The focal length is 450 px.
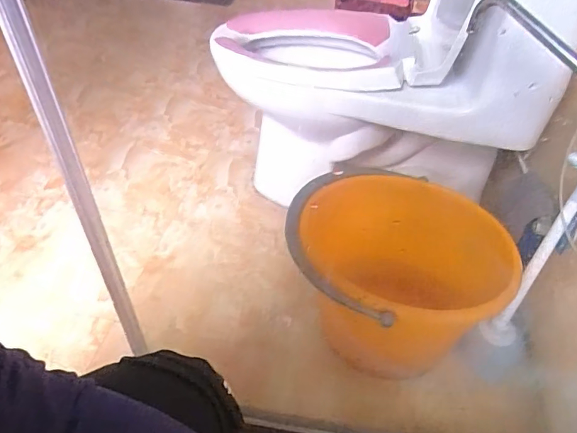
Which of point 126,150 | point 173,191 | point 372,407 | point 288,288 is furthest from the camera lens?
point 126,150

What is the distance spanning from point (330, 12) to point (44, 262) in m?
0.881

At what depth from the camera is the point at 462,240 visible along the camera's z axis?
0.825 m

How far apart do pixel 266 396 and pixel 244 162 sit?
622mm

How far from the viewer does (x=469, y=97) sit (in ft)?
2.733

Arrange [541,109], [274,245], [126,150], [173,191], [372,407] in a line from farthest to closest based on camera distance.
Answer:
[126,150], [173,191], [274,245], [372,407], [541,109]

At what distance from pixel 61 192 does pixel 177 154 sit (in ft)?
0.978

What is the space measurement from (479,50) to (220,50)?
0.496m

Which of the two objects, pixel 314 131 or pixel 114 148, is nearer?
pixel 314 131

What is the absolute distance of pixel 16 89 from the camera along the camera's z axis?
170.2 cm

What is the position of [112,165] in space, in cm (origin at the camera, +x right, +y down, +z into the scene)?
(-47.7, -13.9, 128.4)

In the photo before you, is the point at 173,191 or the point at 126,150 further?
the point at 126,150

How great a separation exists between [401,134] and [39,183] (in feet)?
2.961

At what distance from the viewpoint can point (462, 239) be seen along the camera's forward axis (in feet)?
2.708

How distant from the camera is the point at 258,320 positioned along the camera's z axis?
0.918 meters

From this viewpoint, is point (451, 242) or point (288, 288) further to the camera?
point (288, 288)

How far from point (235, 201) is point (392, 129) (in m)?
0.453

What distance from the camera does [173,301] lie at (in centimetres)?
95.3

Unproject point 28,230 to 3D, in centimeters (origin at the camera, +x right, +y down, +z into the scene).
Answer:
(-60.7, 3.3, 111.5)

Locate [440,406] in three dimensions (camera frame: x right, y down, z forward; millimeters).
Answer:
(270, 337, 784)

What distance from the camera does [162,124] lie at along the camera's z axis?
1.374 m

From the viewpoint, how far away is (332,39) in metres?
1.065

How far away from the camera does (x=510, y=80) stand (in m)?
0.745
